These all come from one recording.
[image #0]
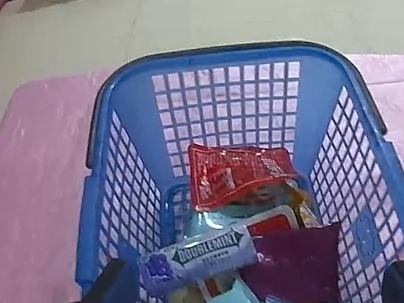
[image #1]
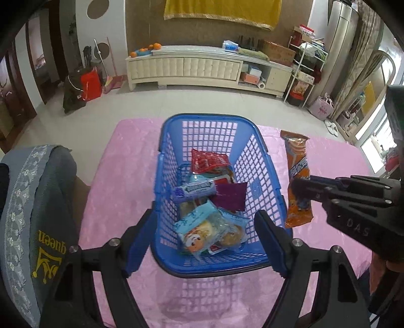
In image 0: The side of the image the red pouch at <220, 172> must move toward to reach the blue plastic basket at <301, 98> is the right.
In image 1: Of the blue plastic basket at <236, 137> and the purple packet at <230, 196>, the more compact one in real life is the purple packet.
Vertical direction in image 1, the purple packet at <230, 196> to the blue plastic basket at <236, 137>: up.
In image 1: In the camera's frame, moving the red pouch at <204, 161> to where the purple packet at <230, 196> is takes 48 mm to the right, 66 mm down and 49 mm back.
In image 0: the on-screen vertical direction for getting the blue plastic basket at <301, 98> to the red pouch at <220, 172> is down
